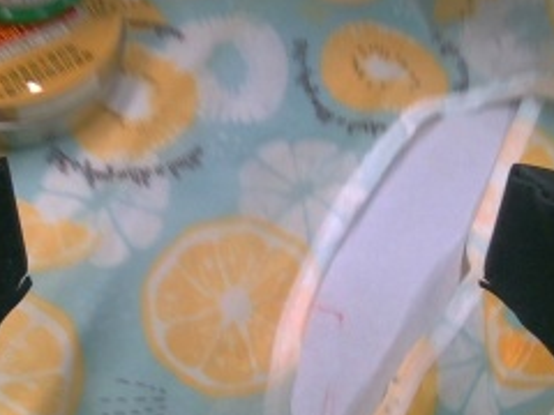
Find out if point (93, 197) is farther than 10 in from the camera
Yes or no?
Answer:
No
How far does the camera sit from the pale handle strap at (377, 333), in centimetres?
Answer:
15.1 cm
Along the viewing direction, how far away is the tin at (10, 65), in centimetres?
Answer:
13.4 cm
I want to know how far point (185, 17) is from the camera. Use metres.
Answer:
0.184 m
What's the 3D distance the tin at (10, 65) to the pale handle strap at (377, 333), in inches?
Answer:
5.1 in
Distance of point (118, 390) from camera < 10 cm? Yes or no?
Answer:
No
